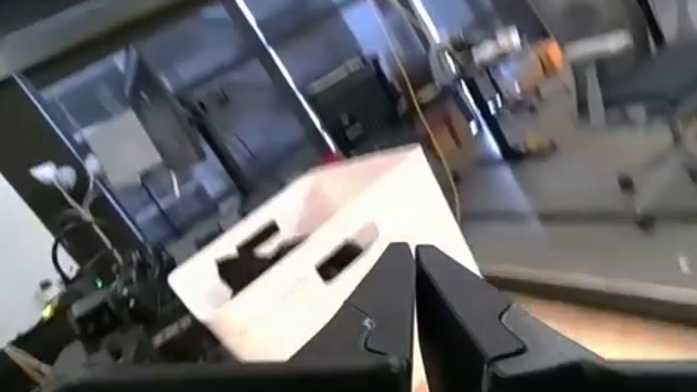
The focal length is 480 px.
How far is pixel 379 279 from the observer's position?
0.278 ft

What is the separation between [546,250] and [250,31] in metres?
2.959

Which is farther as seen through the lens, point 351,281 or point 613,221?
point 613,221

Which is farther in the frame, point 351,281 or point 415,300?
point 351,281

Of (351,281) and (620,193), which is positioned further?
(620,193)

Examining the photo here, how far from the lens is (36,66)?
334.8 cm

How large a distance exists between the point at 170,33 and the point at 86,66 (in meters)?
0.645

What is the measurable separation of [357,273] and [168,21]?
12.547ft

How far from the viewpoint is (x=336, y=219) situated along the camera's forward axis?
1.605ft

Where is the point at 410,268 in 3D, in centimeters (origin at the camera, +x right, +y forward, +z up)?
(1.2, 9.0, -1.3)

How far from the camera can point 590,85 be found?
5.993 feet

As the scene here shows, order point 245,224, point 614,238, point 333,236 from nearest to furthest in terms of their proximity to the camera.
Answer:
point 333,236, point 245,224, point 614,238

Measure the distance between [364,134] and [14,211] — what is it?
2.244m

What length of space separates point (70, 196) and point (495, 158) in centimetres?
312.3

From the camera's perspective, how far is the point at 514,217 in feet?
9.055

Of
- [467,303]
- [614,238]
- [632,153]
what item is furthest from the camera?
[632,153]

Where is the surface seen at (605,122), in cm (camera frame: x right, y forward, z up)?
(104.2, 188.0, 29.7)

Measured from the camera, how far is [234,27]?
3964mm

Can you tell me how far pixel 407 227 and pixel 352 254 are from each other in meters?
0.071

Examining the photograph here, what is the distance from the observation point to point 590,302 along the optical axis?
0.492 m

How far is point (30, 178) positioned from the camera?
3.226m

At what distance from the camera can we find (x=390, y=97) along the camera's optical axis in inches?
112.21

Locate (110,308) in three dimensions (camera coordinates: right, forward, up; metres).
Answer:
(-0.291, 0.609, -0.137)
